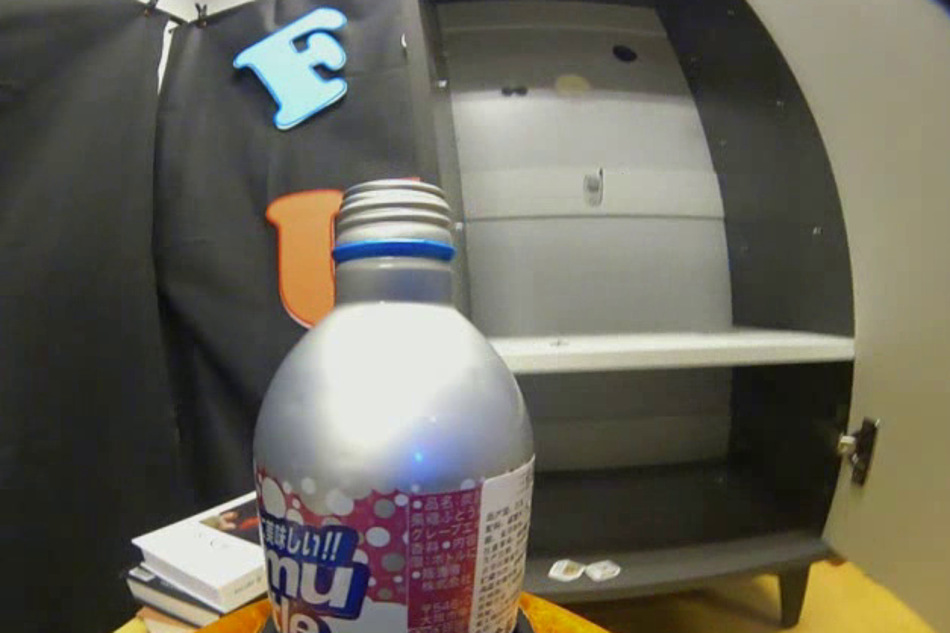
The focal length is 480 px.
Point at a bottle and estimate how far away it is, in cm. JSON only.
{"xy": [391, 502], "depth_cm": 7.8}
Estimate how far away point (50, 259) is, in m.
0.62
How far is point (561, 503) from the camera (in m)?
0.48
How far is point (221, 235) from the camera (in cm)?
80.8
